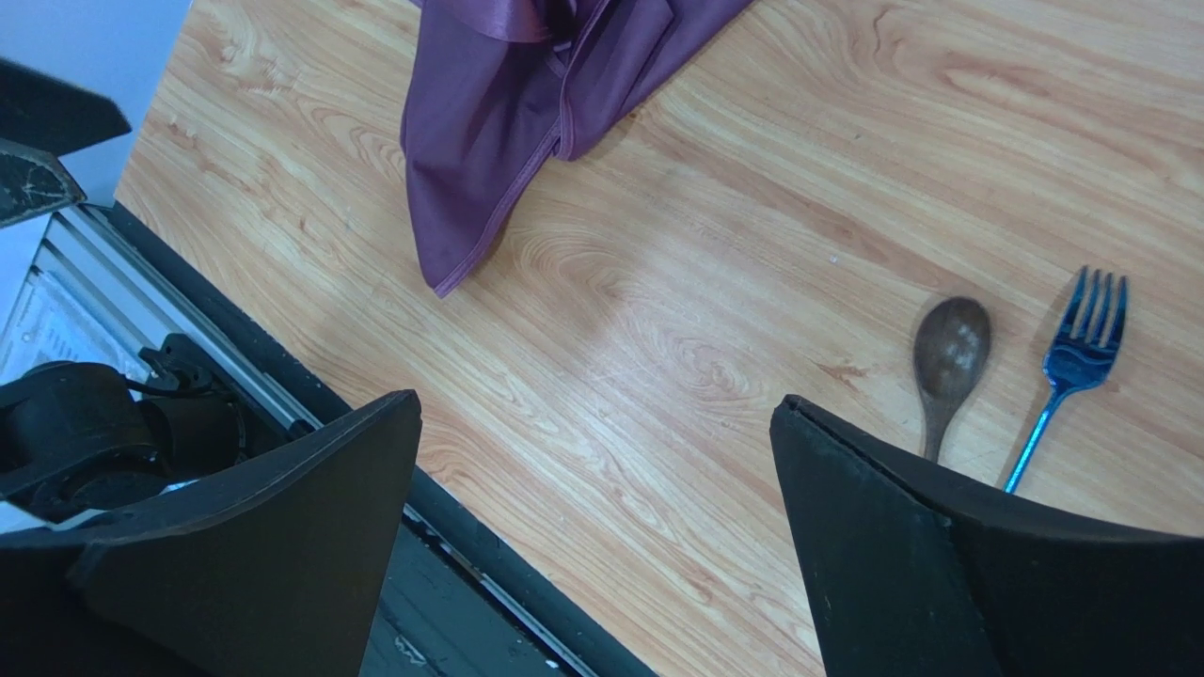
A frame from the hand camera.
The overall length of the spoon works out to 7.1 cm.
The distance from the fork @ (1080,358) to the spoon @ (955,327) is 5.0 cm.
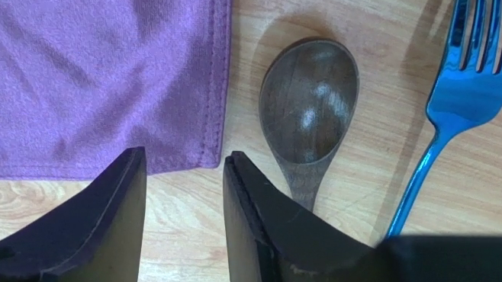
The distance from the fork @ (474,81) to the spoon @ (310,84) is 5.0 cm.
